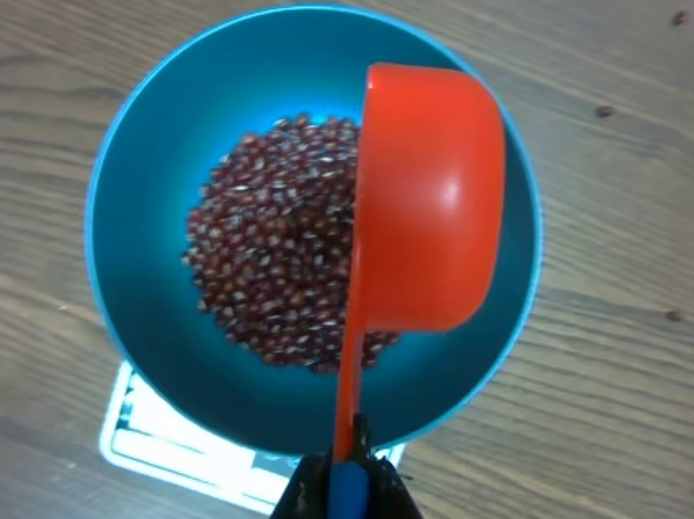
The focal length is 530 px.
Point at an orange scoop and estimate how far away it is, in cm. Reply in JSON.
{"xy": [428, 190], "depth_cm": 9.9}
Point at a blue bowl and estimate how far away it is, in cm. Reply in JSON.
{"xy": [276, 64], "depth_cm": 21.8}
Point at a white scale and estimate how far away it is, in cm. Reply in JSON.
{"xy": [157, 446], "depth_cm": 27.7}
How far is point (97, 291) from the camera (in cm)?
19.0
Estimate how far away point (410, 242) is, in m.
0.101
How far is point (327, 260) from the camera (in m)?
0.244
